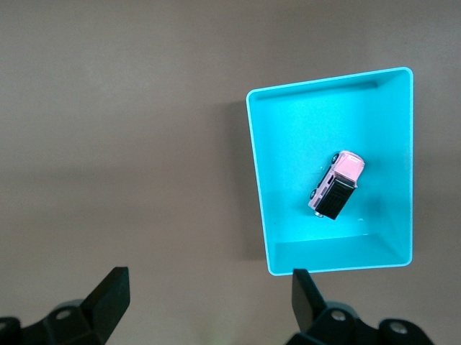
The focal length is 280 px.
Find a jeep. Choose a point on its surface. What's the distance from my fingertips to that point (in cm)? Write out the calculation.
Where the fingertips would meet: pixel (213, 274), depth: about 16.4 cm
Jeep: pixel (336, 184), depth: about 48.9 cm
Ahead = object depth - fingertip depth = 48.9 - 16.4 = 32.5 cm
Right of the fingertips: about 19.4 cm
Down from the fingertips: about -4.1 cm
Total distance = sqrt(ahead^2 + right^2 + down^2) = sqrt(32.5^2 + 19.4^2 + (-4.1)^2) = 38.1 cm
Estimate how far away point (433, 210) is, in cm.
53.9
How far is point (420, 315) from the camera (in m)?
0.593
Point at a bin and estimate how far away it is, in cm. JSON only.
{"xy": [288, 165], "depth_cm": 54.6}
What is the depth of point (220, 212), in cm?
58.1
